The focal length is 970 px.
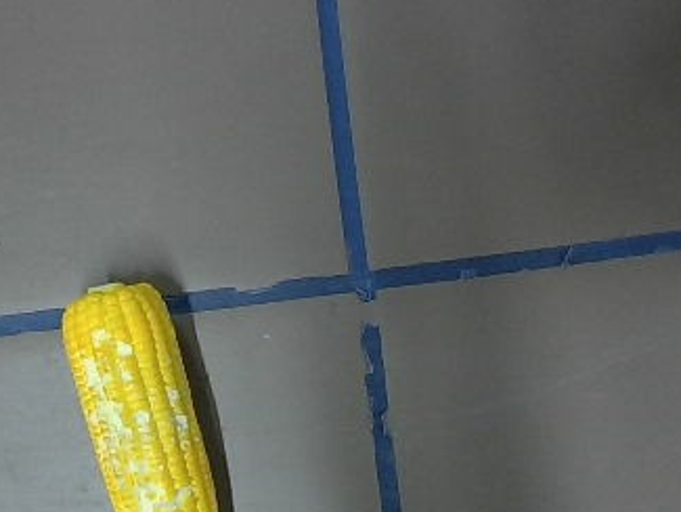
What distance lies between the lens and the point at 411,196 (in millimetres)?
484

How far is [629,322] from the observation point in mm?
491

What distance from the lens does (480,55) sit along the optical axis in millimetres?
486

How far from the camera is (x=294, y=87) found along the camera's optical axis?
18.89 inches

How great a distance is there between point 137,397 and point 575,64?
0.265m

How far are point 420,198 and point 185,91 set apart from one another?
0.125 meters

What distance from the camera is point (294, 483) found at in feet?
1.574

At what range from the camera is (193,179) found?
47.7 centimetres

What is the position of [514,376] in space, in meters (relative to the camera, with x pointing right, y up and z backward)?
(0.087, -0.061, -0.487)

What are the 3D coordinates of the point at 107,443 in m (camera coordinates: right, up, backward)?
(-0.105, -0.085, -0.431)

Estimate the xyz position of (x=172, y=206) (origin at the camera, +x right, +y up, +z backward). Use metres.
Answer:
(-0.082, 0.024, -0.476)

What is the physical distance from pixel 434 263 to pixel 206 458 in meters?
0.147

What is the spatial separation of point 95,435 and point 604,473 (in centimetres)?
25.3

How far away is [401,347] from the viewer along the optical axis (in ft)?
1.585

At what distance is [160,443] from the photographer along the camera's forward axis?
43.0cm

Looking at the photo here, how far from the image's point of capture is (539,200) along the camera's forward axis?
488 mm

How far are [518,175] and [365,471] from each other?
16.5 centimetres

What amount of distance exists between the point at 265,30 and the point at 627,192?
0.195 metres
